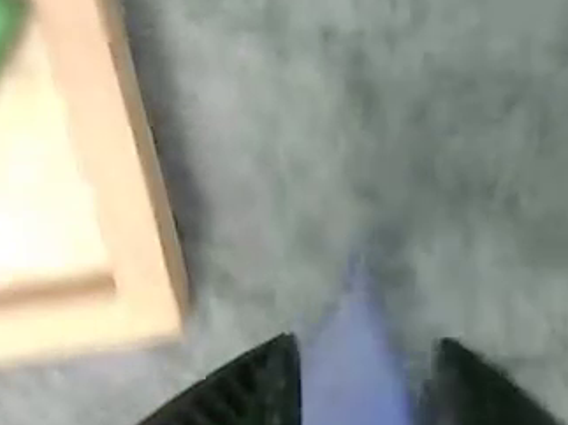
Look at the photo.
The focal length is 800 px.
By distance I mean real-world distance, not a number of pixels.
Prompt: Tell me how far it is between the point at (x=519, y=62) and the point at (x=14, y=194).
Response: Around 8.8cm

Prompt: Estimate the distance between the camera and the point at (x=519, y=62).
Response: Around 12.7cm

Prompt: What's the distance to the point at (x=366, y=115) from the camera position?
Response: Around 13.2cm

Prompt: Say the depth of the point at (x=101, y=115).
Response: Around 12.8cm

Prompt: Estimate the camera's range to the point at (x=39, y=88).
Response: Around 13.5cm

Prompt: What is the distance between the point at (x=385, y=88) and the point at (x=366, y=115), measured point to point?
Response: Around 0.5cm

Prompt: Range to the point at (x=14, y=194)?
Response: Around 14.2cm

